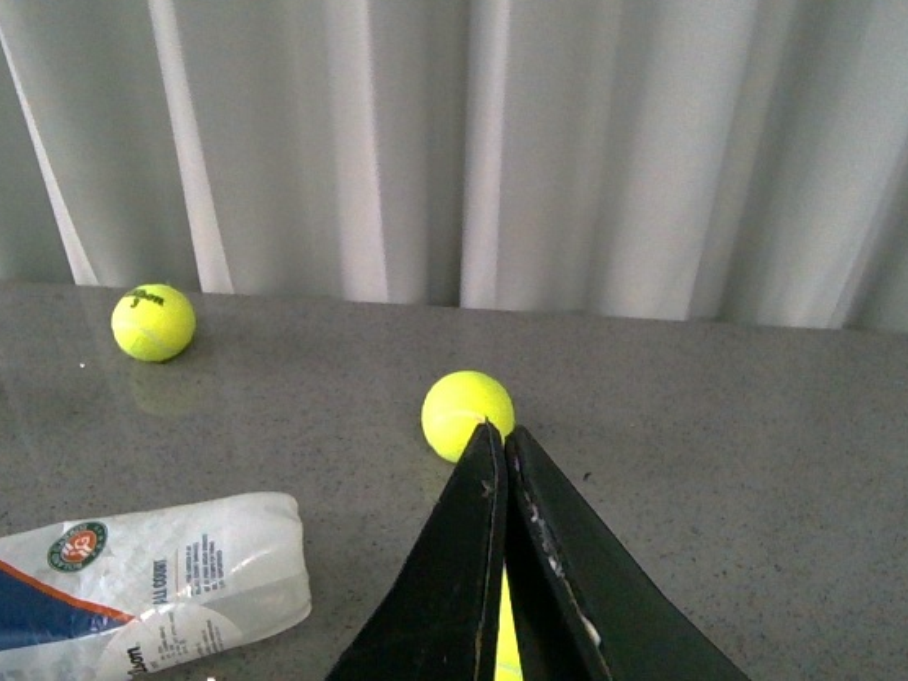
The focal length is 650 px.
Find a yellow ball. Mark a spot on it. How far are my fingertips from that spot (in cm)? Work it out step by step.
Where the fingertips would meet: pixel (484, 443), depth ≈ 10.0 cm
Yellow ball: pixel (151, 322), depth ≈ 55.4 cm
Ahead = object depth − fingertip depth = 55.4 − 10.0 = 45.4 cm
Right of the fingertips ≈ -24.9 cm
Down from the fingertips ≈ -0.1 cm
Total distance = √(ahead² + right² + down²) = √(45.4² + (-24.9)² + (-0.1)²) = 51.8 cm
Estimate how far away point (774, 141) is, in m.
0.61
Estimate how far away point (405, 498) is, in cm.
44.7
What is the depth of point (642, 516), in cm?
43.8
